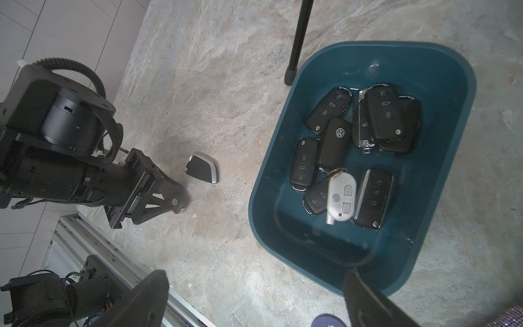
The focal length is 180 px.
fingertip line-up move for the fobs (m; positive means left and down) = -0.104, -0.011
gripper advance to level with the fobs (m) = 0.173
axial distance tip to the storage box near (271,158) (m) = 0.160
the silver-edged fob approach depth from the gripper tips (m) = 0.243
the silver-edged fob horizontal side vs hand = left
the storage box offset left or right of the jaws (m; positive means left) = -0.021
